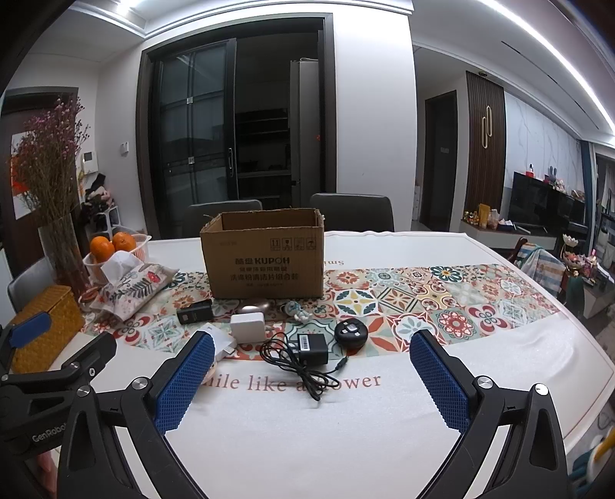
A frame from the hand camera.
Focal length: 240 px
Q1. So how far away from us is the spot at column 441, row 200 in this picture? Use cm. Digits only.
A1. 297.7

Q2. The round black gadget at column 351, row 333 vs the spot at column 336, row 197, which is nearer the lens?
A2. round black gadget at column 351, row 333

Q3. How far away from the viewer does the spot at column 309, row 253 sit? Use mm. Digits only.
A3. 425

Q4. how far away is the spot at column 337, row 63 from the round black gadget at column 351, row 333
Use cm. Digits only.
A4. 168.6

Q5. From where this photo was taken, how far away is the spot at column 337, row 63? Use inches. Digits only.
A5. 45.9

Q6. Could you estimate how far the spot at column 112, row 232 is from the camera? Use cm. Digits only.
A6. 145.5

